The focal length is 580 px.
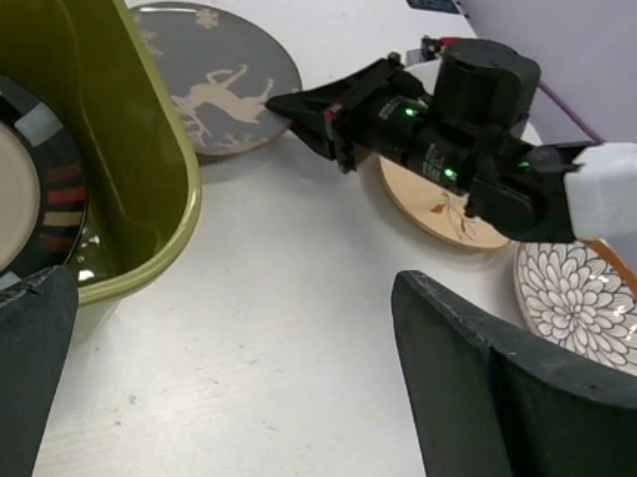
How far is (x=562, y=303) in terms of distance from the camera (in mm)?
683

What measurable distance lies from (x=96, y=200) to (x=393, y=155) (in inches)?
9.97

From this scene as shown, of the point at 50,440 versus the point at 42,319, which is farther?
the point at 50,440

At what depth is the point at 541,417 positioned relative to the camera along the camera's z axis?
0.077m

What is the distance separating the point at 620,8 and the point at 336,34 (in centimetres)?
38.3

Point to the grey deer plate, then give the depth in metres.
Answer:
(212, 101), 0.562 metres

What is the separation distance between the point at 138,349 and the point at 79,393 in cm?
5.4

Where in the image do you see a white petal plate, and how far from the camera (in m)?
[588, 307], 0.699 m

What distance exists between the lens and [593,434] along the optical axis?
6.6 cm

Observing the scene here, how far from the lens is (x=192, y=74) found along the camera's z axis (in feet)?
1.867

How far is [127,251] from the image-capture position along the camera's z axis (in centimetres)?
39.6

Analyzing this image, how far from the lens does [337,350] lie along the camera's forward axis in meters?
0.520

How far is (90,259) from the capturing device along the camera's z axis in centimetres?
42.2

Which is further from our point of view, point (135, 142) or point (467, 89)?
point (467, 89)

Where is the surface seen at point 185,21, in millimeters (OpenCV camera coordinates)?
(-139, -228, 590)

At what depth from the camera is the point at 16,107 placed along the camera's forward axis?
0.405m

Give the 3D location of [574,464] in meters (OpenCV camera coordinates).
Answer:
(0.029, 0.026, 0.070)

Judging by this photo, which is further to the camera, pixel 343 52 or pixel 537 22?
pixel 537 22

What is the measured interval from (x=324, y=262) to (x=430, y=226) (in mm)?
133

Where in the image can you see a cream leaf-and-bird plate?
[441, 201]

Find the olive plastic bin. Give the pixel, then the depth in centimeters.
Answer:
(138, 152), 37.1 centimeters
